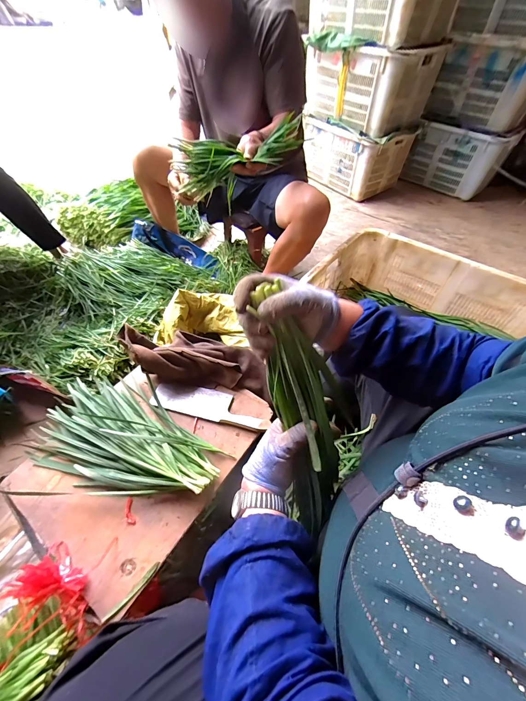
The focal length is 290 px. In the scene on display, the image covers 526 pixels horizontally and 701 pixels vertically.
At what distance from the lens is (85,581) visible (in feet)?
1.543

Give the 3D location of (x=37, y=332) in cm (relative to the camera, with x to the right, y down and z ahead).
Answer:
(-86.7, -6.8, 111.3)

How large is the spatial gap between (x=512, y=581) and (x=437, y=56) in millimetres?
2507

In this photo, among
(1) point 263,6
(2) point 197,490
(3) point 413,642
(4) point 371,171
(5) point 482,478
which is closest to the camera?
(3) point 413,642

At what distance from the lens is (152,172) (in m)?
1.088

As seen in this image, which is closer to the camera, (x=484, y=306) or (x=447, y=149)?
(x=484, y=306)

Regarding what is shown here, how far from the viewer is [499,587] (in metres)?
0.159

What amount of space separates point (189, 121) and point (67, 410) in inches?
43.31

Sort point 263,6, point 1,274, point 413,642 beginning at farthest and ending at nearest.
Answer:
point 1,274 > point 263,6 > point 413,642

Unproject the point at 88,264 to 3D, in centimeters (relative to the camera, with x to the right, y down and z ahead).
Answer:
(-68.5, -33.7, 113.4)

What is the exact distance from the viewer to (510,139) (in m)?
1.719

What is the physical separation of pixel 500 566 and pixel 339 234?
5.717 ft

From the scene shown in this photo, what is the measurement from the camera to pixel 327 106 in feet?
6.031

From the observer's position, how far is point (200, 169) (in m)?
0.773

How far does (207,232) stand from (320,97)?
1182 millimetres

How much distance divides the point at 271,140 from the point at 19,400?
1107 mm

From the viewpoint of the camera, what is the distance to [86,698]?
0.825 feet

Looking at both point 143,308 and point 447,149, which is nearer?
point 143,308

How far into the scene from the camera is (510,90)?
4.500 ft

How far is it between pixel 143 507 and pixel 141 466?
74 mm

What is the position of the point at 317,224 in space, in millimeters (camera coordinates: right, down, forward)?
(175, -403, 924)

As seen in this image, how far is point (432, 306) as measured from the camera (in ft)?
3.350

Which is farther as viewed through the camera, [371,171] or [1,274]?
[371,171]
